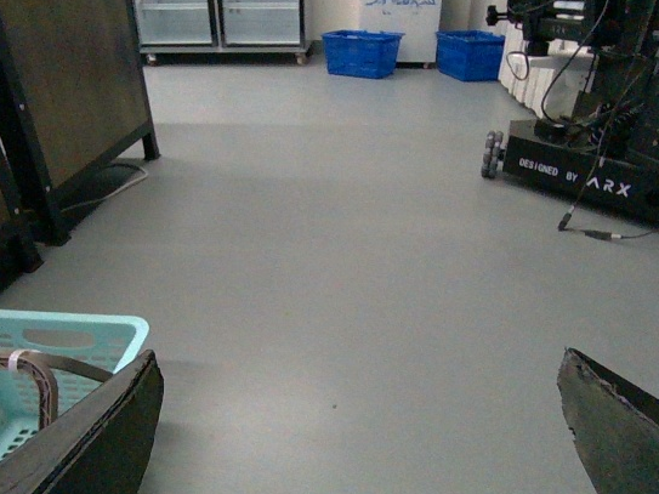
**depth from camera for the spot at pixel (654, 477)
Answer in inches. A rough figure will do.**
Depth: 3in.

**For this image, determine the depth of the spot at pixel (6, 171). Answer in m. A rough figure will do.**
Estimated at 1.03m.

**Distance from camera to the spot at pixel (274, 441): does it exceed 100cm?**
No.

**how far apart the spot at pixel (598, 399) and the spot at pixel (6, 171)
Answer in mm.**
I'd say 1228mm.

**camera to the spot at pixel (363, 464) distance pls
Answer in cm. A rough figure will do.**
Maybe 70cm.

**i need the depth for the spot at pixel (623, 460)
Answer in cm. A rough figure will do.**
About 8cm from the camera.

